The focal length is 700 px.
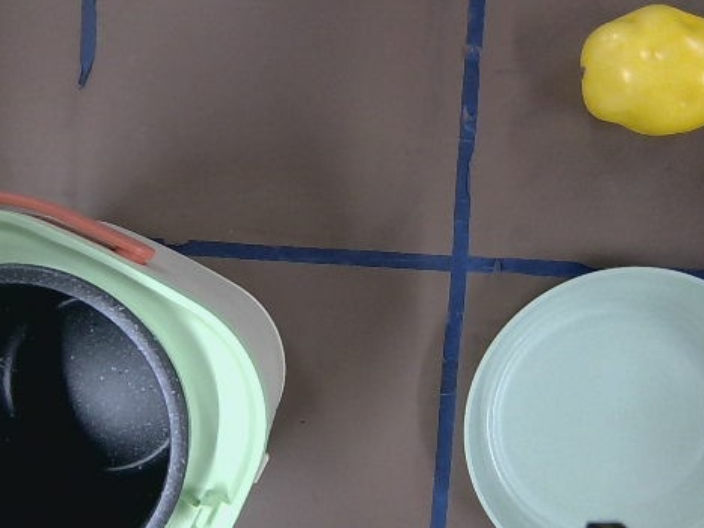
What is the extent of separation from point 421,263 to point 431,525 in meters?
0.17

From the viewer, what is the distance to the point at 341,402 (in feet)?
1.49

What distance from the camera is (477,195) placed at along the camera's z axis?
0.45 metres

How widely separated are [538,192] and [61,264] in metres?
0.29

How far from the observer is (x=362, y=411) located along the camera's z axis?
1.490 ft

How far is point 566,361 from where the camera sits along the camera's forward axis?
443mm

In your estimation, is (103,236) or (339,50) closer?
(103,236)

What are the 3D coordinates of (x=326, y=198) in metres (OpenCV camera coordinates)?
(-0.017, -0.042, 0.447)

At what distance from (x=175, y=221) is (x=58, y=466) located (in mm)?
165

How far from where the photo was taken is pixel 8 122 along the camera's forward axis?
1.467 ft

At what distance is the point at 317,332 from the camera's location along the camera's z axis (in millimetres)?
452

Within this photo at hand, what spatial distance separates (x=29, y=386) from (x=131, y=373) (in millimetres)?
56

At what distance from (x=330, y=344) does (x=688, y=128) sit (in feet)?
0.82

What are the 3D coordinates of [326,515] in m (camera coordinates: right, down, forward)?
(-0.017, 0.167, 0.458)

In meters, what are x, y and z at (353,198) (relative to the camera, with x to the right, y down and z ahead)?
(0.001, -0.042, 0.447)

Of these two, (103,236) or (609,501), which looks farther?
(609,501)

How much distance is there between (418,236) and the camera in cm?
44.8

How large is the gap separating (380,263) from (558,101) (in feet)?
0.49

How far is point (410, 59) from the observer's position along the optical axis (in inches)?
17.42

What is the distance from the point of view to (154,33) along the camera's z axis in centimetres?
44.4
